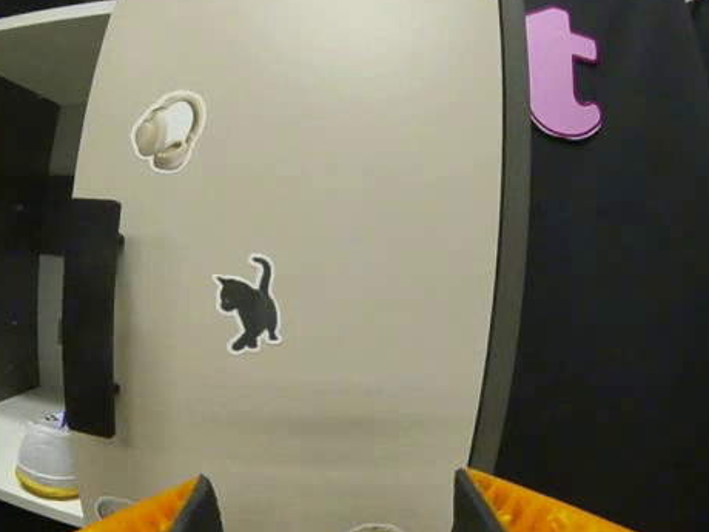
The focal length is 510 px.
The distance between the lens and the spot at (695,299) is 31.6 inches.
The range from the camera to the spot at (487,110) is 10.5 inches.
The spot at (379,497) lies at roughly 10.6 inches from the camera.
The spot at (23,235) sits 21.9 inches from the camera.
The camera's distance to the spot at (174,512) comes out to 4.8 inches.
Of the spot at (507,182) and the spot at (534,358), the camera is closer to the spot at (507,182).
